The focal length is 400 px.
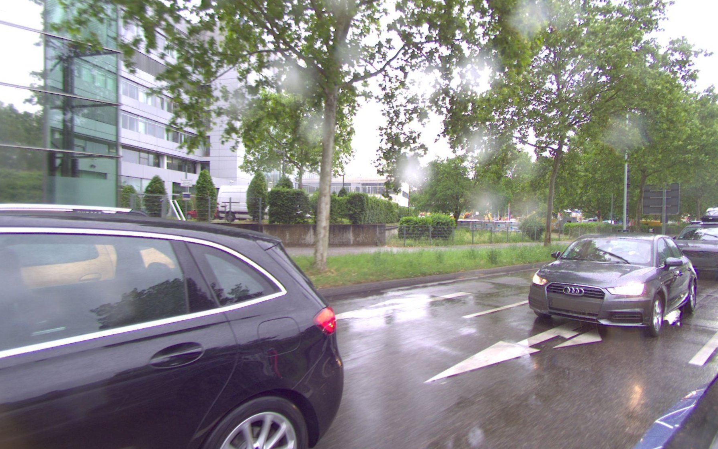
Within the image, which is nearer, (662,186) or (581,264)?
(581,264)

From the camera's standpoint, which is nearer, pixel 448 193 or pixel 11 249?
pixel 11 249

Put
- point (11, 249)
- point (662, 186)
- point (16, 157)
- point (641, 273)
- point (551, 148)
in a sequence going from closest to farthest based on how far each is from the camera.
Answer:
1. point (11, 249)
2. point (641, 273)
3. point (16, 157)
4. point (551, 148)
5. point (662, 186)

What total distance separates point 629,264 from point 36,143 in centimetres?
1741

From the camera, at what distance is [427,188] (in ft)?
140

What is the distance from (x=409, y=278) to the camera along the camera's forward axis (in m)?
10.4

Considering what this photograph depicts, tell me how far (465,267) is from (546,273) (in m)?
6.15

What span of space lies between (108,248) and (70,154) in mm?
16030

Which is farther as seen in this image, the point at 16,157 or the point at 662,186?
the point at 662,186

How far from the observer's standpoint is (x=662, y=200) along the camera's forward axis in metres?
36.2

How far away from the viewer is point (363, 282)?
30.9ft

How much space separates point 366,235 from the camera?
2412 centimetres

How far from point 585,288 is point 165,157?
55.7m

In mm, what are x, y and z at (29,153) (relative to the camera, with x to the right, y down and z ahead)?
(-11457, -2362, 13538)

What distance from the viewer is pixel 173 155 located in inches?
2111

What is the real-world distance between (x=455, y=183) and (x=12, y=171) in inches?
1353

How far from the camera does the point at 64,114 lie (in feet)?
45.9

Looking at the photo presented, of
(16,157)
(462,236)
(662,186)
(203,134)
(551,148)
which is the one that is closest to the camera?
(203,134)

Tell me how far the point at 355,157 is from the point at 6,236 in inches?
1470

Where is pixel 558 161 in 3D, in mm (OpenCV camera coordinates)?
(10404, -3172, 21113)

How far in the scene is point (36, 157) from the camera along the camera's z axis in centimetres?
1367

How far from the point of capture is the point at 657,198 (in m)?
36.4

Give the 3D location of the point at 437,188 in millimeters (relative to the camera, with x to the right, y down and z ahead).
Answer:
(8237, -3636, 42079)
